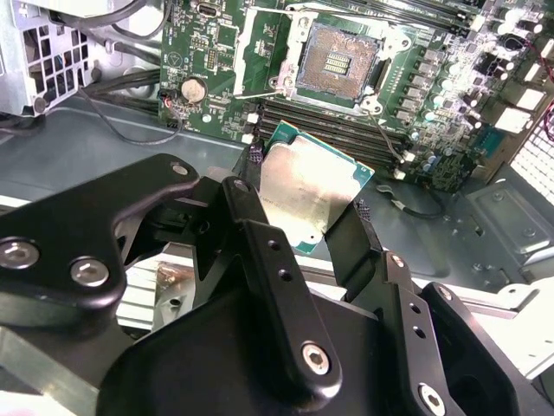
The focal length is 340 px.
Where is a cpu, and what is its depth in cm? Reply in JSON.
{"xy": [306, 195], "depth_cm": 15.3}
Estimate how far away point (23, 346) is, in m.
0.057
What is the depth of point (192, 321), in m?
0.069
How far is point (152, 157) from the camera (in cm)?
10.6
